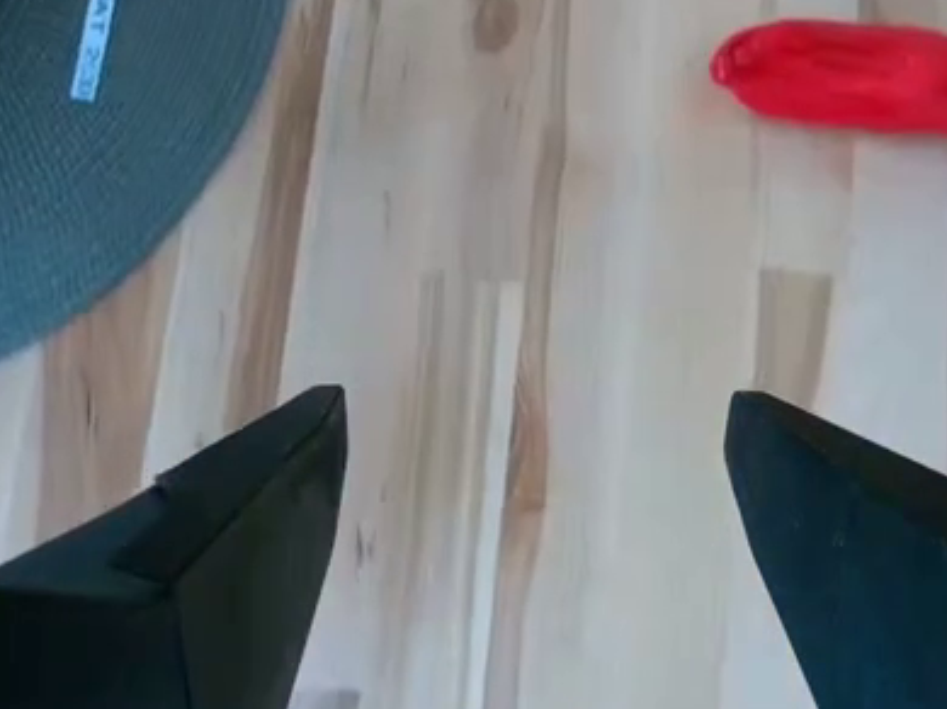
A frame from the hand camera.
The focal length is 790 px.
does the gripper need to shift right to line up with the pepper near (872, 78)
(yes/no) Yes.
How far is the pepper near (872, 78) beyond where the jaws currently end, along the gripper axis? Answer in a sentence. Moving straight along its axis, the tool tip reaches the level of the pepper near (872, 78) after 21.1 cm.
